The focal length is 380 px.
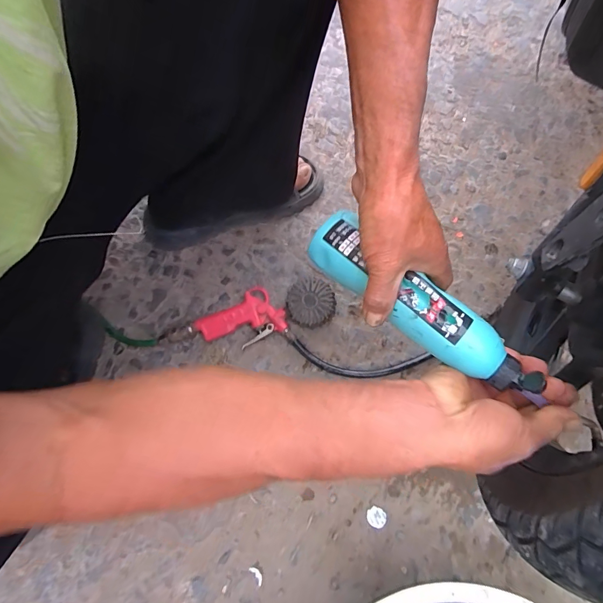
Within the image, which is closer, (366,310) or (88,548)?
(366,310)

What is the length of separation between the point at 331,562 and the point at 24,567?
0.369m

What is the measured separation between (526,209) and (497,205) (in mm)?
47

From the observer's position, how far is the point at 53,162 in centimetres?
24.4

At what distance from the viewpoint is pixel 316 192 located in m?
0.613

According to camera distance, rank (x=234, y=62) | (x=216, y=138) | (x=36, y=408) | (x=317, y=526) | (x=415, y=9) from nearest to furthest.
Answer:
(x=415, y=9), (x=36, y=408), (x=234, y=62), (x=216, y=138), (x=317, y=526)

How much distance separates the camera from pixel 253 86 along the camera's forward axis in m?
0.361

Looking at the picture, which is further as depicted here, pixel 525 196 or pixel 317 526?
pixel 525 196

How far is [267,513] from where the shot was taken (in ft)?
1.704

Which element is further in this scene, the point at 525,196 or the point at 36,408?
the point at 525,196

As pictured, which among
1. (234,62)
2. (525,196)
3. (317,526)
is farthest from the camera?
(525,196)

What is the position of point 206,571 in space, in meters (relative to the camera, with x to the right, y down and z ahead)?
(-0.108, 0.317, 0.516)

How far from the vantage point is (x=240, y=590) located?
0.506m

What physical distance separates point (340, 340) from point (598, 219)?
1.229 ft

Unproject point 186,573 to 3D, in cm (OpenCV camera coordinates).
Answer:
(-13.2, 31.9, 51.8)

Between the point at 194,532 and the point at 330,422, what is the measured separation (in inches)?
13.66

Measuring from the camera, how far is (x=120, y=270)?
0.635m

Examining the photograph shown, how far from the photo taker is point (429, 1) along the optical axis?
0.217 m

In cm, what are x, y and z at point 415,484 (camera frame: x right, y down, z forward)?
(14.9, 22.9, 50.5)

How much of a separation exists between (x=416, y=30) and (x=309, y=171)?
1.277 ft

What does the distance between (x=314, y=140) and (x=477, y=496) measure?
600mm

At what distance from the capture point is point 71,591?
526 mm

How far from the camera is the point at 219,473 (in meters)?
0.269
